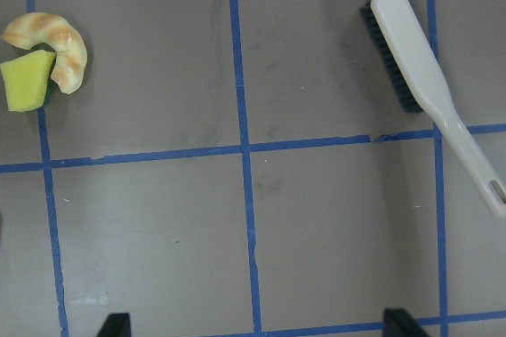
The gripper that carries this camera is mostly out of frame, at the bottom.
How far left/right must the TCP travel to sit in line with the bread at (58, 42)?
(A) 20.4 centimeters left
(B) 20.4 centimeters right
(A)
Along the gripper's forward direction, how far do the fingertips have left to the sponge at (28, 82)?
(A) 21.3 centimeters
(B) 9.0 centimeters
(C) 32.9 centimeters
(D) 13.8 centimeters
(C)
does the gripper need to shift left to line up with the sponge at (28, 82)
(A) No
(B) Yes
(B)
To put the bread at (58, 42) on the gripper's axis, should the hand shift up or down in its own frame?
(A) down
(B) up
(B)
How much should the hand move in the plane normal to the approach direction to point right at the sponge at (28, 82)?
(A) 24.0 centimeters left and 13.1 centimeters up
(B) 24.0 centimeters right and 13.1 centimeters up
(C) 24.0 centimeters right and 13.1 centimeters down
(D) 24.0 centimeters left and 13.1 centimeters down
(A)
